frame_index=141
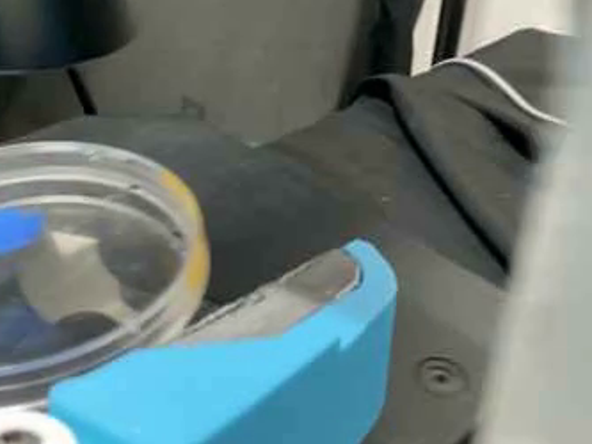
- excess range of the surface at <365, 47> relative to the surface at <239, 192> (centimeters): 76.5
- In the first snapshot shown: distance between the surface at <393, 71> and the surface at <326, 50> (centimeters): 11.0
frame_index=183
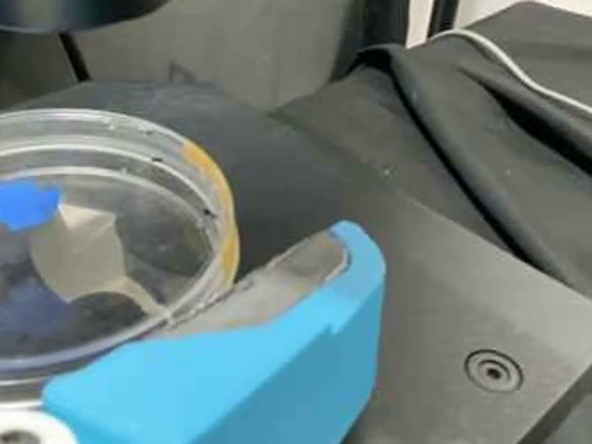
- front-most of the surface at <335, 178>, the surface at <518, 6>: surface at <335, 178>
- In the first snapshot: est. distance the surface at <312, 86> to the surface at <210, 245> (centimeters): 79.1
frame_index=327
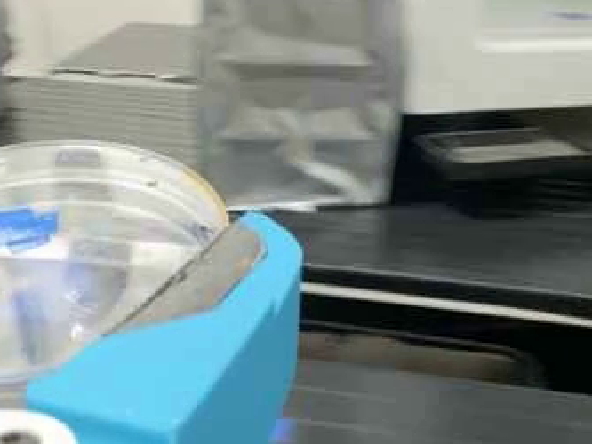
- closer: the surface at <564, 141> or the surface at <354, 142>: surface at <354, 142>
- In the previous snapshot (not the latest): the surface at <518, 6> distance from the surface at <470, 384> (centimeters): 74.2
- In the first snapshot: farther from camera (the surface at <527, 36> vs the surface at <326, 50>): surface at <326, 50>
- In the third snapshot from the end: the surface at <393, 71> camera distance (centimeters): 104.4
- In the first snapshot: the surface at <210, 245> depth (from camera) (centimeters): 23.6
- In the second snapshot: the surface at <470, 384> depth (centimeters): 18.0
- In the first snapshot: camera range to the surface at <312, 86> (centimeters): 100.4
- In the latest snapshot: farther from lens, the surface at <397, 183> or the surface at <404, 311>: surface at <397, 183>
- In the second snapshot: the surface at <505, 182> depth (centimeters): 57.7
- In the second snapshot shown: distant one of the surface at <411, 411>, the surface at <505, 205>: surface at <505, 205>
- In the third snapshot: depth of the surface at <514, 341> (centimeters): 32.9
